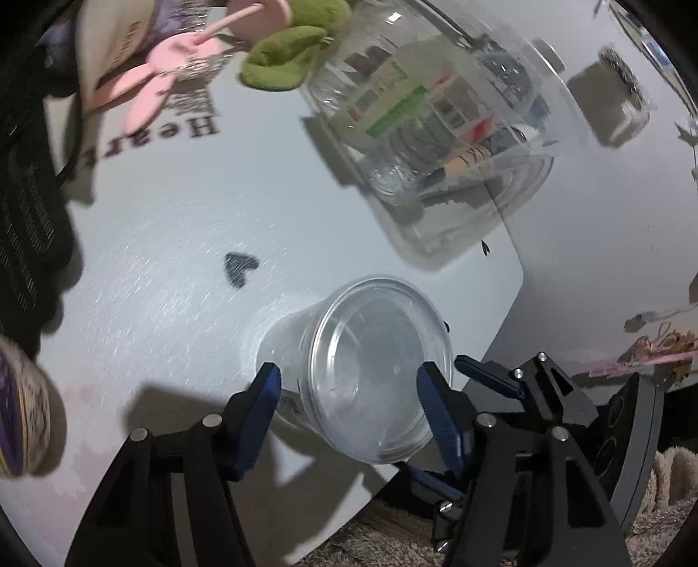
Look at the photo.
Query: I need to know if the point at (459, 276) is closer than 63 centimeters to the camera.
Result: yes
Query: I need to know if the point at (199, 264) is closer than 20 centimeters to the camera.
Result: yes
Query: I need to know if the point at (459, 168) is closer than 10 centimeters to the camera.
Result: no
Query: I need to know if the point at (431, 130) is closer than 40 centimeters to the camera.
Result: yes
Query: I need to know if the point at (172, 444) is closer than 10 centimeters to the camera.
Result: yes
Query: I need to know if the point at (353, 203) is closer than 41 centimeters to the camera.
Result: yes
